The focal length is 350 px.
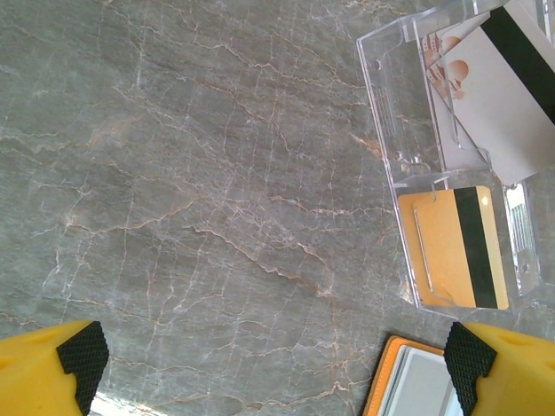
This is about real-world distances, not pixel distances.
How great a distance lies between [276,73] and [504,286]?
0.655ft

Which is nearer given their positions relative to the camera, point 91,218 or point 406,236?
point 91,218

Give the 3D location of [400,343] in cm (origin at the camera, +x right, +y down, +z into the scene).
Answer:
(8.8, 9.8, 25.1)

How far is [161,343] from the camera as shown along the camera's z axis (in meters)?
0.183

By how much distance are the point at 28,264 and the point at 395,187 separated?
220 mm

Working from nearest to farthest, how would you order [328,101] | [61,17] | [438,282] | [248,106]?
[61,17]
[248,106]
[328,101]
[438,282]

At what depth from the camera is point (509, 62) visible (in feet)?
0.628

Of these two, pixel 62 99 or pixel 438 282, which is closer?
pixel 62 99

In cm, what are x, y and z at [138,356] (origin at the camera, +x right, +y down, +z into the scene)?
(-7.2, 7.7, 17.9)

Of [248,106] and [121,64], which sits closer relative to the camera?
[121,64]

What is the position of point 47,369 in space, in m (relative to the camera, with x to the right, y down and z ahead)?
(-0.047, 0.033, 0.070)

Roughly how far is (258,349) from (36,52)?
0.621 feet

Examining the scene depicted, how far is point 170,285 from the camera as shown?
18.3cm

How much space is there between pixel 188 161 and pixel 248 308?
90 millimetres

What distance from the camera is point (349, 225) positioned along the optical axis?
23.1 centimetres

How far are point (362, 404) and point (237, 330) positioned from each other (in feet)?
0.388

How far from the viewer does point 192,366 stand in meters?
0.191

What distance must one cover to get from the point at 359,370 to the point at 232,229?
0.139 meters

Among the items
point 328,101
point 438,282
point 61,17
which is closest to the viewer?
point 61,17

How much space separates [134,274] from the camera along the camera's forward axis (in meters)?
0.175

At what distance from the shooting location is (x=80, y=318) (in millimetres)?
165

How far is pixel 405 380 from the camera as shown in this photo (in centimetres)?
25.0

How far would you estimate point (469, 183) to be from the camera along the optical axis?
22.0 cm
